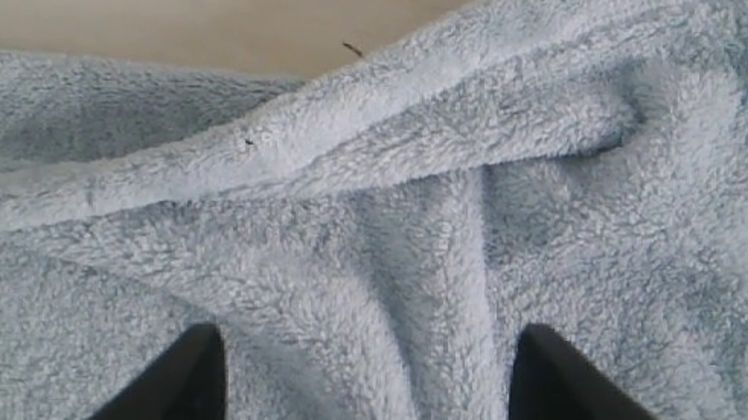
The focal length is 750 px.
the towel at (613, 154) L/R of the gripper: right
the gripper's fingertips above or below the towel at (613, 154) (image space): below
